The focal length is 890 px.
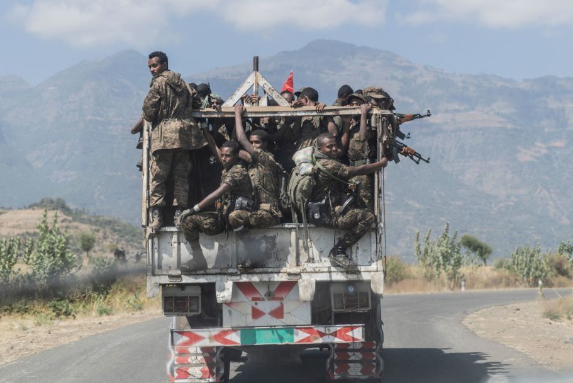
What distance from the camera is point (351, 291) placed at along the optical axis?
350 inches

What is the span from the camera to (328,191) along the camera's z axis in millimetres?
9041

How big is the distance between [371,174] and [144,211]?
2416mm

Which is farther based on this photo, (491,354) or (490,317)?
(490,317)

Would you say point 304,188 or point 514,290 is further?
point 514,290

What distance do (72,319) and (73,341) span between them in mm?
4699

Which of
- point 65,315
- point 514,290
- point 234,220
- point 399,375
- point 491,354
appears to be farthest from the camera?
point 514,290

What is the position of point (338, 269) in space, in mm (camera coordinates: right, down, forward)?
(512, 777, 8813)

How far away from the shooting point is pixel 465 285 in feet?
128

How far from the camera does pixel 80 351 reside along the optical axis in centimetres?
1304

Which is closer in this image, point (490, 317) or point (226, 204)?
point (226, 204)

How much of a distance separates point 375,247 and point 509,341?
23.9 ft

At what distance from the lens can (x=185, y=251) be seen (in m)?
8.89

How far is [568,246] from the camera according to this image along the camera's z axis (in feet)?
150

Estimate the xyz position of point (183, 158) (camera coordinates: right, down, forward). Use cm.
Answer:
(-107, -34, 924)

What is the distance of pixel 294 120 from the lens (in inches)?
394

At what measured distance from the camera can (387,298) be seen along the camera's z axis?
93.4 ft

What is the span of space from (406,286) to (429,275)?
2.82 metres

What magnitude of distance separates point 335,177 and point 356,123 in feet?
3.37

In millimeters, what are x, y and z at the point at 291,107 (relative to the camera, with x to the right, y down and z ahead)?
(53, -890, 9391)

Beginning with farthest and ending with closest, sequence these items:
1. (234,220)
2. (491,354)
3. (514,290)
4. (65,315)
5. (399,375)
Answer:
(514,290)
(65,315)
(491,354)
(399,375)
(234,220)

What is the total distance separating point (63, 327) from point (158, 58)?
9.21 meters

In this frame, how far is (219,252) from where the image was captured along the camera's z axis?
352 inches
